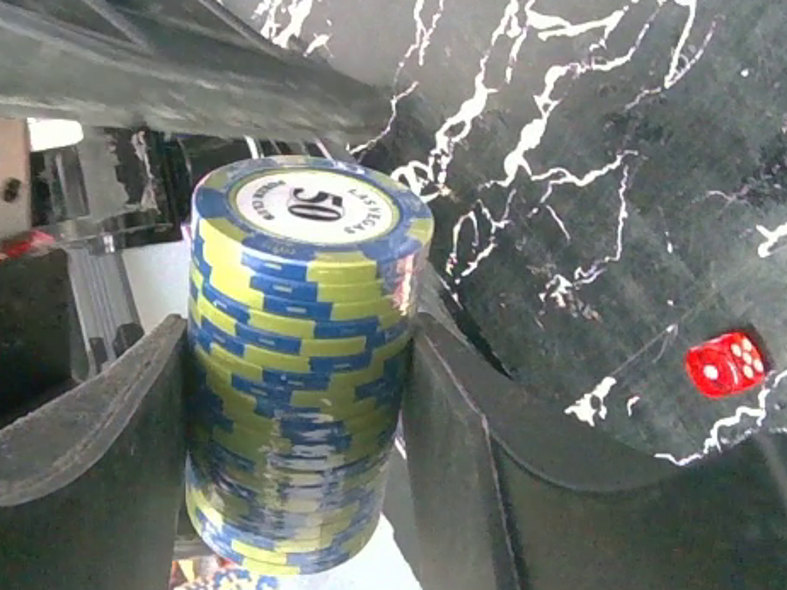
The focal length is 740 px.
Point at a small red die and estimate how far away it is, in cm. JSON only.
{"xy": [721, 360], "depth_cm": 24.6}
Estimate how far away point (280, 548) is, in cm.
12.9
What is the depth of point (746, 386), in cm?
24.9
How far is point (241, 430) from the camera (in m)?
0.12
